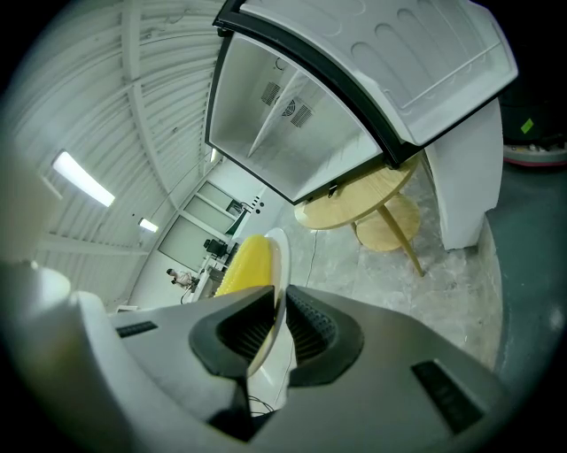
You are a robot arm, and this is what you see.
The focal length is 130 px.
**Question:** Need the farther of pixel (358, 119) and pixel (190, 212) from the camera.
A. pixel (190, 212) B. pixel (358, 119)
**Answer:** A

**Question:** Of pixel (387, 264) and pixel (349, 250), which is a longer way from the camera?
A. pixel (349, 250) B. pixel (387, 264)
**Answer:** A

**Question:** What's the camera depth reading for pixel (229, 210)?
A. 205.2 inches B. 52.3 inches C. 406.4 inches D. 103.6 inches
**Answer:** A

**Question:** Find the distance between pixel (198, 314) and the camera.
A. 6.4 inches B. 1.3 inches C. 2.2 inches D. 3.8 inches
**Answer:** C

